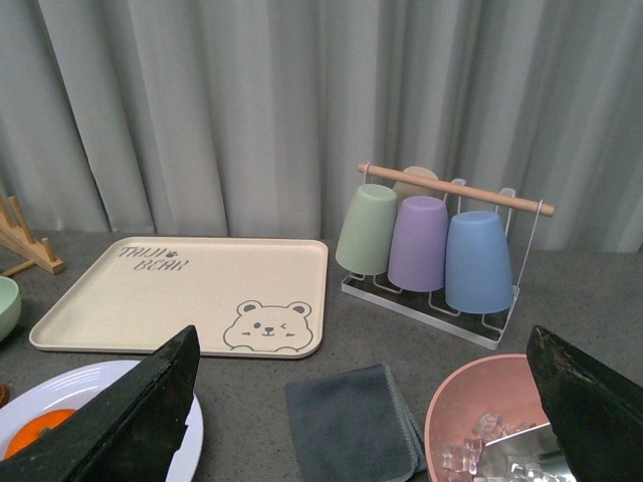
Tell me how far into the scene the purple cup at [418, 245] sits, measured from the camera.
roughly 0.483 meters
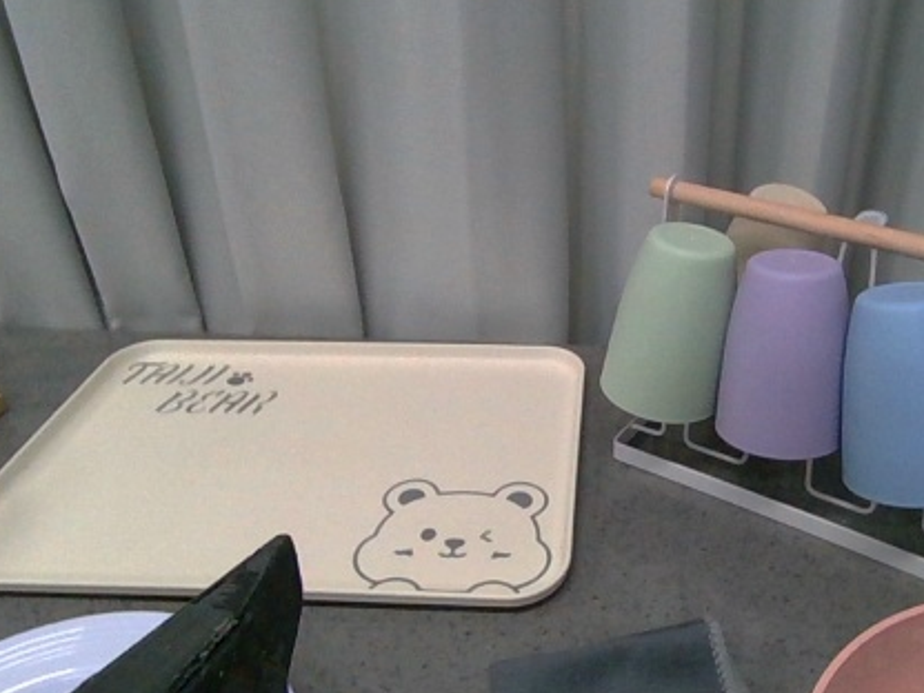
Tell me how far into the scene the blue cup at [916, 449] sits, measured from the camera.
roughly 0.456 meters
